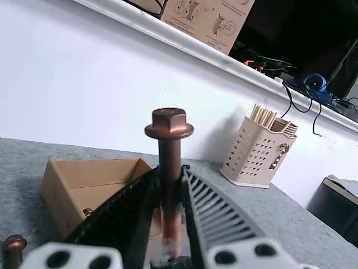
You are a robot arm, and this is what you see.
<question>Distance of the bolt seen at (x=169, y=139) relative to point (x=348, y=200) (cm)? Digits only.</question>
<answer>134.7</answer>
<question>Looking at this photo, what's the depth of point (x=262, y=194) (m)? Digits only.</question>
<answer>0.648</answer>
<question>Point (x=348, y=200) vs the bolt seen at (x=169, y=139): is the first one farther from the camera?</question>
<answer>Yes</answer>
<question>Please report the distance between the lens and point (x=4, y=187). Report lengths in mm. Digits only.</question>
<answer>322</answer>
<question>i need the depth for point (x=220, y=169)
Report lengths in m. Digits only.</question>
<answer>0.689</answer>
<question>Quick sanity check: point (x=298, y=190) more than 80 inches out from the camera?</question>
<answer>No</answer>
